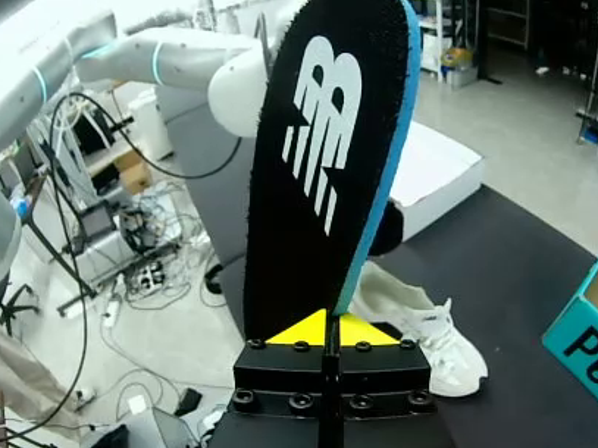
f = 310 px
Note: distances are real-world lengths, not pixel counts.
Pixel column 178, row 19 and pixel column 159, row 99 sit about 90.5 cm from each other.
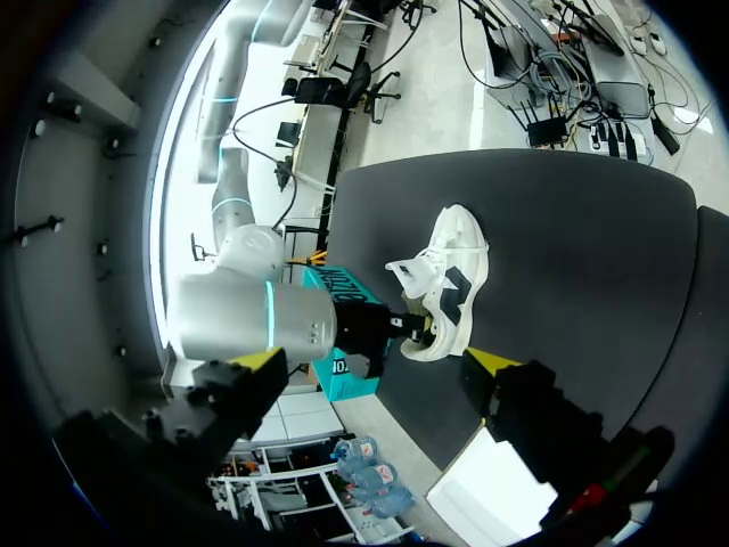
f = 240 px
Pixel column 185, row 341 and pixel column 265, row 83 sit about 359.5 cm from each other.
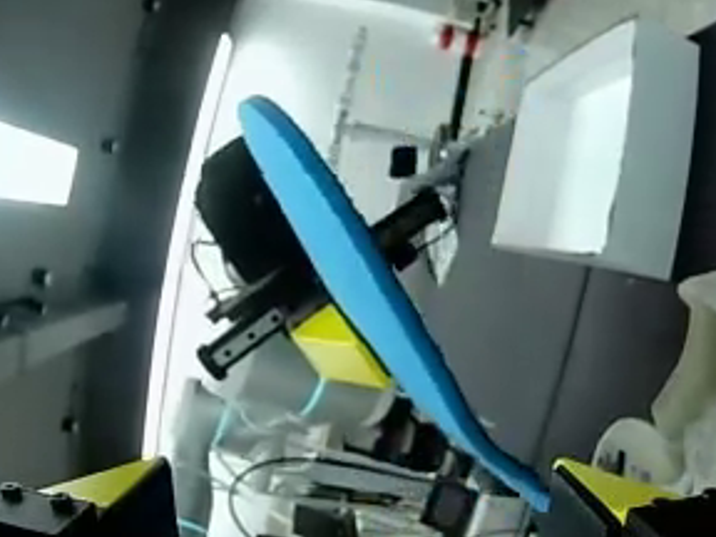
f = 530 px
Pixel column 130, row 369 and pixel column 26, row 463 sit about 147.8 cm from each other.
